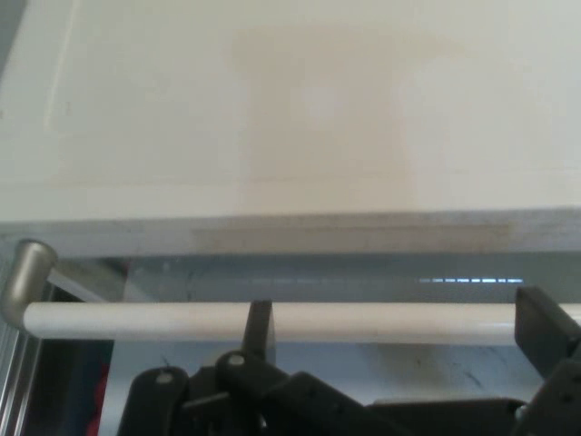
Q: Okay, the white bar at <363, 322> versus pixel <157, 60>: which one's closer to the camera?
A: The white bar at <363, 322>.
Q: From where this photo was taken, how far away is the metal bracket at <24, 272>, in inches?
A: 12.2 in.
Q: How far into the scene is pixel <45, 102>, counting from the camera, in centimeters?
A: 32.0 cm.
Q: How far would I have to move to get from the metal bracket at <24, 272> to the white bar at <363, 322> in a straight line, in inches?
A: 7.5 in.
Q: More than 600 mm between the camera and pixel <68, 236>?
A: No.
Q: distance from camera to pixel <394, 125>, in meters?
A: 0.277 m.
